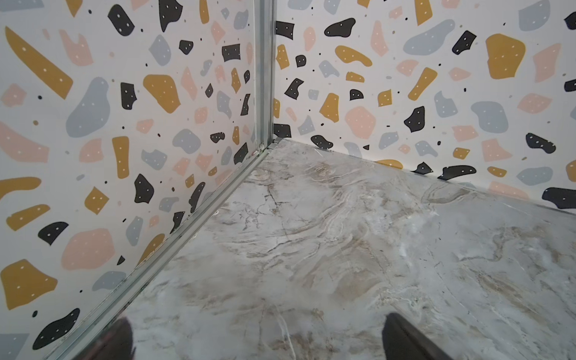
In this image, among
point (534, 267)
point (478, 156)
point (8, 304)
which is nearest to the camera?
point (8, 304)

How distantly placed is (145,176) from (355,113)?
38.7cm

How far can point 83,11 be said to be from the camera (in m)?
0.215

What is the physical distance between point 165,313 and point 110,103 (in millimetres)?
223

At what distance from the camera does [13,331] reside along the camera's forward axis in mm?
220

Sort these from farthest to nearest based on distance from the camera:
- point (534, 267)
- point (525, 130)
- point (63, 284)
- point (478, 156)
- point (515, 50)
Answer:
point (478, 156) > point (525, 130) > point (515, 50) > point (534, 267) > point (63, 284)

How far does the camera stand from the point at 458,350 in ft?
0.867

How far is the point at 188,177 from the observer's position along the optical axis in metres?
0.401

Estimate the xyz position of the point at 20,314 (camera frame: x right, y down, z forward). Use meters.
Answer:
(-0.269, 0.127, 0.223)

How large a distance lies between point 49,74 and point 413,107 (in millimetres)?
503

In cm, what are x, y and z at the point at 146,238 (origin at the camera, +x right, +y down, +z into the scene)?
(-20.9, 8.1, 35.0)

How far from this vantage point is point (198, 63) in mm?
360

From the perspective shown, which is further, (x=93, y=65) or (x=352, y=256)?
(x=352, y=256)

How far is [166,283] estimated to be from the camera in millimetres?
284

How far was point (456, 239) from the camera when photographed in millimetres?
373

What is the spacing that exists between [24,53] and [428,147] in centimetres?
56.1

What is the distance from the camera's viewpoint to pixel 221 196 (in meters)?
0.410

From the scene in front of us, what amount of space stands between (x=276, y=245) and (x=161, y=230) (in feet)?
0.604

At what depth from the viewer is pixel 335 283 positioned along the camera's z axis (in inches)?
12.00

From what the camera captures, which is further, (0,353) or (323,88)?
(323,88)

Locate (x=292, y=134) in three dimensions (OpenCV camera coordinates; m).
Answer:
(0.007, -0.096, 0.582)

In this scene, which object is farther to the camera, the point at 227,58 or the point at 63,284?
the point at 227,58

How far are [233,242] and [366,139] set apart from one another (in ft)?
1.097
